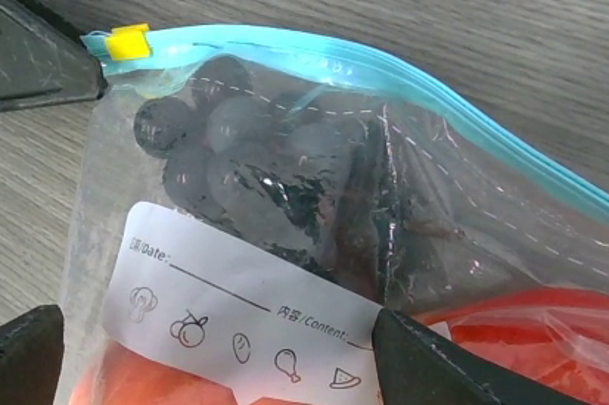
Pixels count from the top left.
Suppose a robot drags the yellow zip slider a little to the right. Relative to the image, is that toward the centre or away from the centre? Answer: Toward the centre.
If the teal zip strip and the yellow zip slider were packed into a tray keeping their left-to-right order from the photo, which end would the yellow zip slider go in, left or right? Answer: Left.
